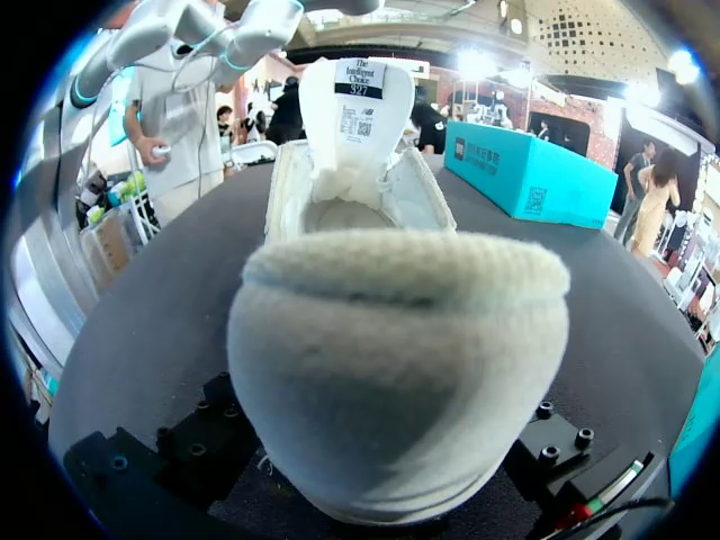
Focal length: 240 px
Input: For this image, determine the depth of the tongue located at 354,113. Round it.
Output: approx. 12 cm
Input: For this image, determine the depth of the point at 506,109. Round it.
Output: approx. 302 cm
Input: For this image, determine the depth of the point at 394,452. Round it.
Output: approx. 4 cm
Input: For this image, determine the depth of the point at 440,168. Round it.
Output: approx. 58 cm
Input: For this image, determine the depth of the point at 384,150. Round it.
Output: approx. 13 cm
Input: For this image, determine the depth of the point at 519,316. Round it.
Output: approx. 4 cm
